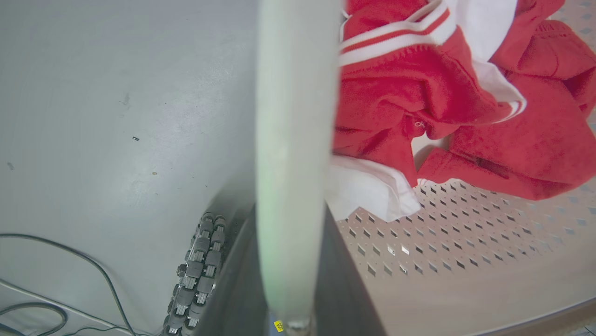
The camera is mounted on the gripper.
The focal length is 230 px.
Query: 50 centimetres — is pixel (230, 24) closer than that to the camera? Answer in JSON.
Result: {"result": true}
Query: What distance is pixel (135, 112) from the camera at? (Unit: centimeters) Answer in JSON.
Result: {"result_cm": 36.3}
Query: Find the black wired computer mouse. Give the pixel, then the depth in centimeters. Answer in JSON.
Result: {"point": null, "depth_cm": null}
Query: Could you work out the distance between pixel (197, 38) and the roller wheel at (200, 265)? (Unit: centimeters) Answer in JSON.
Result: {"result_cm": 34.8}
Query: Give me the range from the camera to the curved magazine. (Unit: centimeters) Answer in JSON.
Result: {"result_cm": null}
